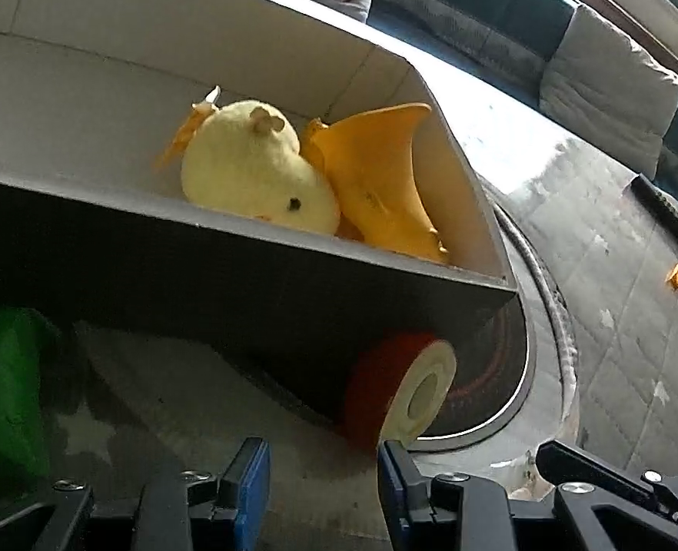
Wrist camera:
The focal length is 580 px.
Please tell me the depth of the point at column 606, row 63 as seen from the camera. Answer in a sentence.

The camera's distance to the point at column 606, row 63 comes out to 180.2 cm.

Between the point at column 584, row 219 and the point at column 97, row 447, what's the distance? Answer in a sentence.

The point at column 584, row 219 and the point at column 97, row 447 sit about 46.5 cm from each other.

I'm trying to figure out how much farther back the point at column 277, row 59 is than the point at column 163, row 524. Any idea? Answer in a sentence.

The additional distance from the camera to the point at column 277, row 59, beyond the point at column 163, row 524, is 24.6 cm.

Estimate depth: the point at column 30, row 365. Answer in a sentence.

The depth of the point at column 30, row 365 is 15.9 cm.

